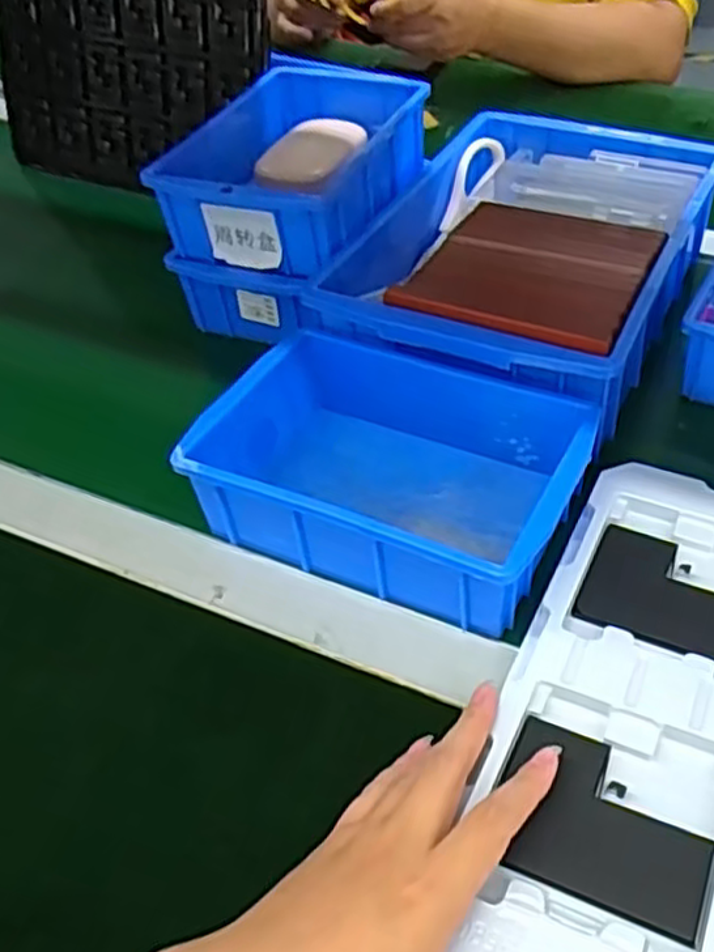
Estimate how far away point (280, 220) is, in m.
0.602
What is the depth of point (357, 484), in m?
0.451
